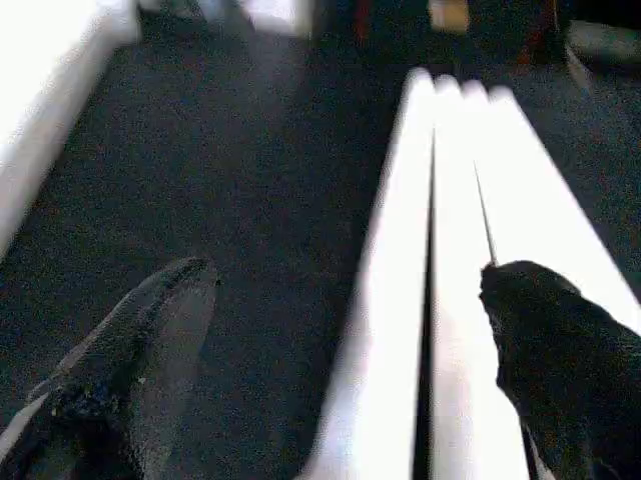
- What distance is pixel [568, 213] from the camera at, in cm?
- around 30.7 cm
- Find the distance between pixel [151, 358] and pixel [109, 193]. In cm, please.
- around 29.3 cm
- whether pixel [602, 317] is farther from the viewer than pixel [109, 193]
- nope
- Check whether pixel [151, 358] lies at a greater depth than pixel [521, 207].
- nope
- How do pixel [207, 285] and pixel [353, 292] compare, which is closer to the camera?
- pixel [207, 285]
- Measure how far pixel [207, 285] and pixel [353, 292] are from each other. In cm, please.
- around 20.1 cm
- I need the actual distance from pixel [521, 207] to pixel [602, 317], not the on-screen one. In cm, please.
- around 26.4 cm
